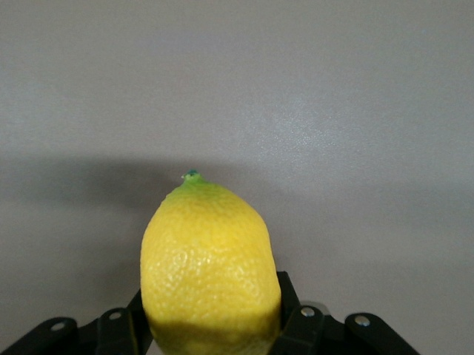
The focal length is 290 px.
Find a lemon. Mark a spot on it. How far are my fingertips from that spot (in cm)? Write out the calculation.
Where the fingertips would meet: pixel (220, 282), depth ≈ 16.4 cm
Lemon: pixel (211, 295), depth ≈ 10.5 cm
Forward = object depth − fingertip depth = 10.5 − 16.4 = -5.9 cm
Right of the fingertips ≈ 0.1 cm
Down from the fingertips ≈ -1.7 cm
Distance = √(forward² + right² + down²) = √((-5.9)² + 0.1² + (-1.7)²) = 6.1 cm
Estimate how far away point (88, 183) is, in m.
0.18
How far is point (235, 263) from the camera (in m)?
0.11
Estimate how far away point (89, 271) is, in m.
0.18
